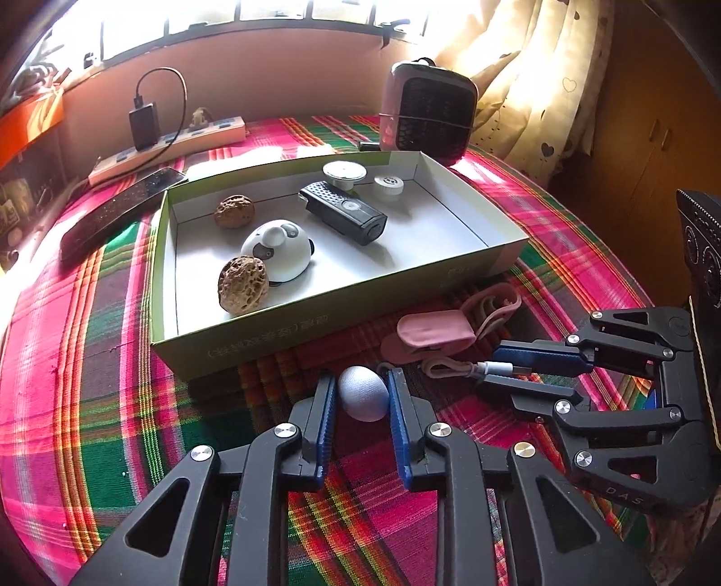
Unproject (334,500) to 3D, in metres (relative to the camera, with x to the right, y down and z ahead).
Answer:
(-0.011, 0.081, 0.095)

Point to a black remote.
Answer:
[117,212]

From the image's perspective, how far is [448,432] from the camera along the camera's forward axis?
7.5cm

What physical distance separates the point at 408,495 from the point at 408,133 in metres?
0.328

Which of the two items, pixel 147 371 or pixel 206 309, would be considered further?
pixel 206 309

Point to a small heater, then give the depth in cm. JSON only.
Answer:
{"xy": [428, 113], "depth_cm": 25.1}

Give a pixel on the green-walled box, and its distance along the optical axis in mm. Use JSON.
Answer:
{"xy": [316, 320], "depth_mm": 127}

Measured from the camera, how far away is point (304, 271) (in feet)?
0.556

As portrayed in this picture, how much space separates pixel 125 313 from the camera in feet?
0.435

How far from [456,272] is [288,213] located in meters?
0.134

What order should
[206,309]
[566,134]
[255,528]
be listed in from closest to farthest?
[255,528], [206,309], [566,134]

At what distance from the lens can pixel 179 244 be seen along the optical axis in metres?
0.171

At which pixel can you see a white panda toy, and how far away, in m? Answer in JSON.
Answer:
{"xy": [277, 250], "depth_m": 0.154}

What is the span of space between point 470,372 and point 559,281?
0.522 ft

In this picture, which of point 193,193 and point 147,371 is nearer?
point 147,371

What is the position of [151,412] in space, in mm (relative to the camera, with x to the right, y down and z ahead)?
(-104, 53, 102)

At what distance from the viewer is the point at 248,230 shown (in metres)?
0.187

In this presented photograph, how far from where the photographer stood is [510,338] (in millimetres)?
160

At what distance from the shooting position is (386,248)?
0.194 metres

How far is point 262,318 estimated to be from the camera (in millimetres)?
107

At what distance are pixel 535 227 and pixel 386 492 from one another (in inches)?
11.87
